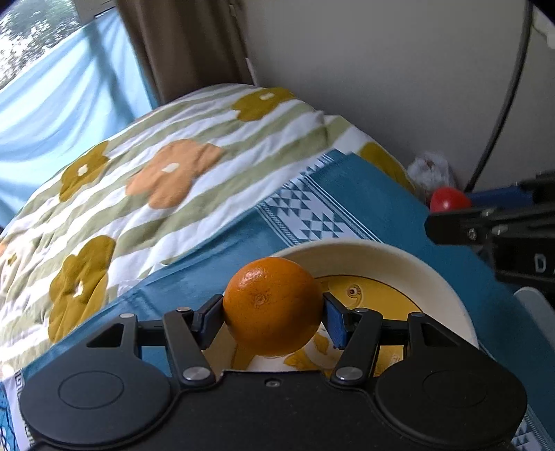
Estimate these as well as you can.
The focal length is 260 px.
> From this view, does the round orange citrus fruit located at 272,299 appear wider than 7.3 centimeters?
no
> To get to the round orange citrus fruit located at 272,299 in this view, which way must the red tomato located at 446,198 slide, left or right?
left
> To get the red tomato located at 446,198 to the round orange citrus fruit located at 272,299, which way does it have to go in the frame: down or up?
down
